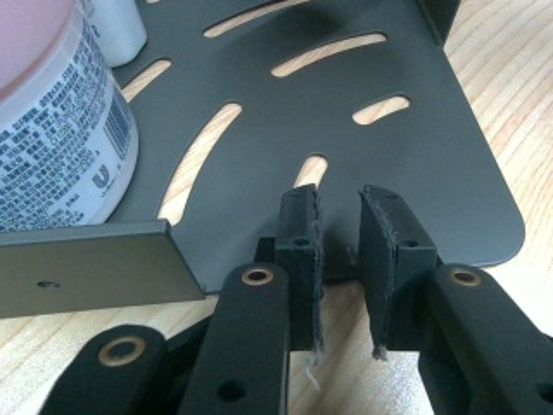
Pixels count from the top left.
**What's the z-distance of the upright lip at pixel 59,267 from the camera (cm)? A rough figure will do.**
I'd estimate 8 centimetres.

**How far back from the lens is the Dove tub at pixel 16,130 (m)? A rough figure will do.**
Roughly 0.08 metres from the viewpoint.

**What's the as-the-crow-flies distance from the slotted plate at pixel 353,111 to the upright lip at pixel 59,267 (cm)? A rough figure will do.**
Looks like 11 centimetres.

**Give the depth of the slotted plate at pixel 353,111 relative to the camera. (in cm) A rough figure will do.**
The slotted plate at pixel 353,111 sits about 14 centimetres away.

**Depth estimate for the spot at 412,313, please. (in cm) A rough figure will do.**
It's roughly 7 centimetres from the lens.

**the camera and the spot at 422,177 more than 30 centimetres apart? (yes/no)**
no

